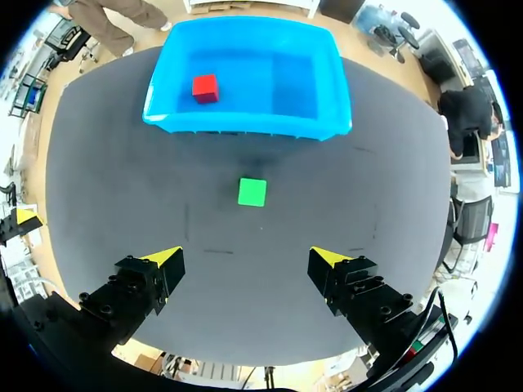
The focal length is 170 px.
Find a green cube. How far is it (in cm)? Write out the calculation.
Position in the image: (252, 192)
Opposite edges: (239, 191), (266, 193)
Size in the image = √((266 - 239)² + (193 - 191)²) = 27 px
Physical size ≈ 3.1 cm
Distance from the camera = focal length · physical size / size in the image = 170 · 3.1 / 27 = 19.5 cm
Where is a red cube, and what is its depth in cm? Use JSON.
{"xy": [205, 86], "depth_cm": 18.4}
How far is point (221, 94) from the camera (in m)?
0.215
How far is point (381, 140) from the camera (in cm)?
22.7
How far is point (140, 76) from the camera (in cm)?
21.3
